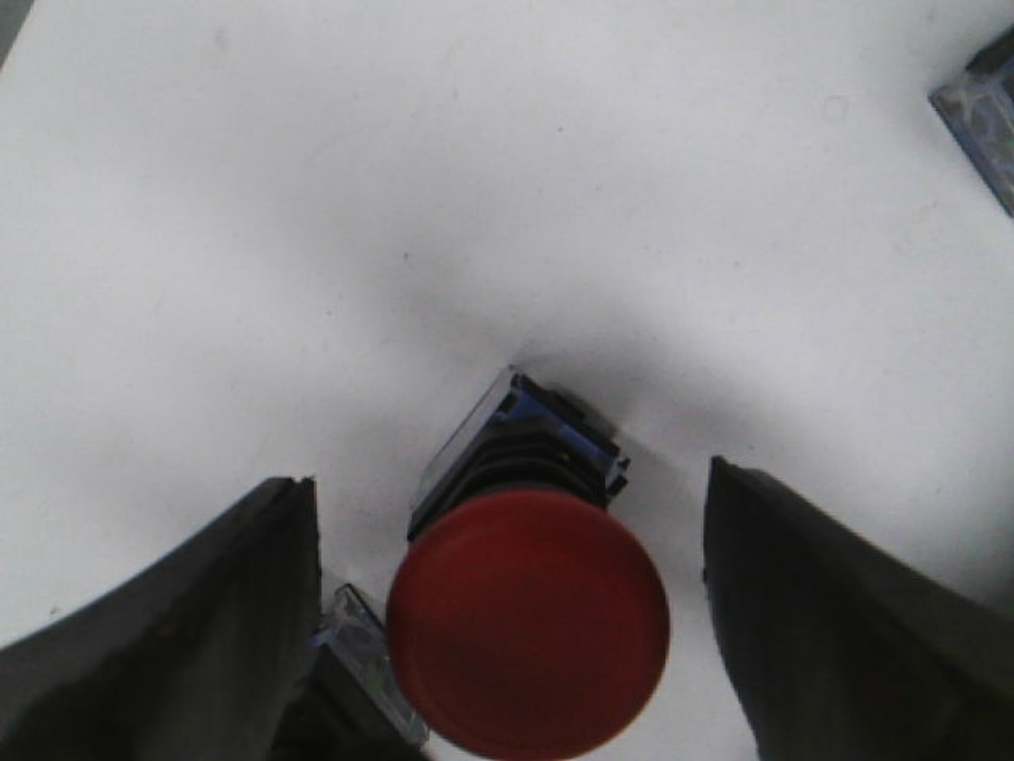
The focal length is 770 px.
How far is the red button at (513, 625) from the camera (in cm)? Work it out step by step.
Actual size ≈ 3.8 cm
Endpoints: (387, 625), (669, 625)
Apparent size = 669 - 387 = 282 px
Distance from the camera = focal length · actual size / apparent size = 770 · 3.8 / 282 = 10.4 cm
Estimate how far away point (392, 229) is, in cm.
16.7
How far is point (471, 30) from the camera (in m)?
0.160
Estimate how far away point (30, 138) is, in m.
0.163
